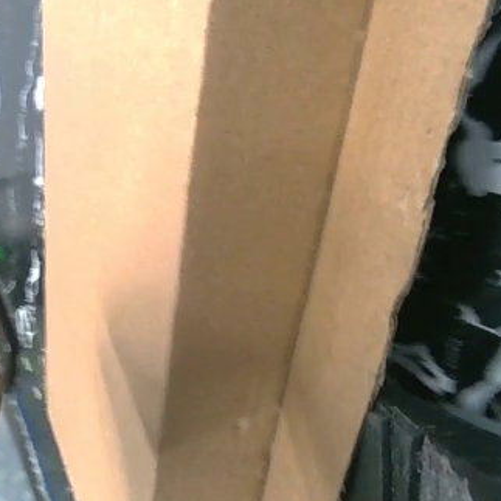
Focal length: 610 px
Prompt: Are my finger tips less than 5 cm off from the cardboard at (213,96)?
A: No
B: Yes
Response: A

